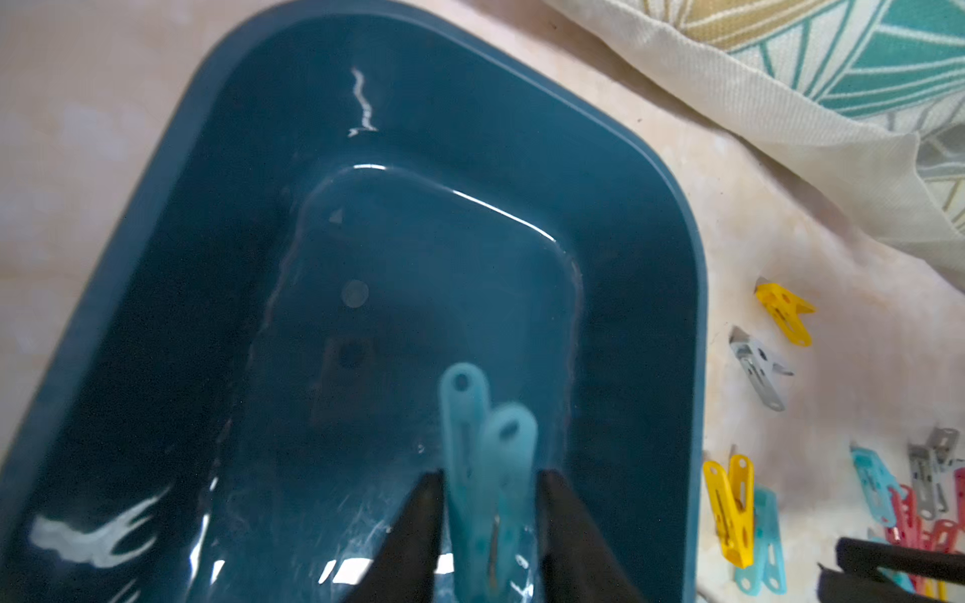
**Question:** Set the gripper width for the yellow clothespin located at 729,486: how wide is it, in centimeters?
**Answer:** 2.3 cm

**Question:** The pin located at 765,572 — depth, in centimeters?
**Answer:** 21.1 cm

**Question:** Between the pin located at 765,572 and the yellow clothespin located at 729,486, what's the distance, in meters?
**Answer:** 0.068 m

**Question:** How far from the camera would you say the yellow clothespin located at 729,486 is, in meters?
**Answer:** 0.196 m

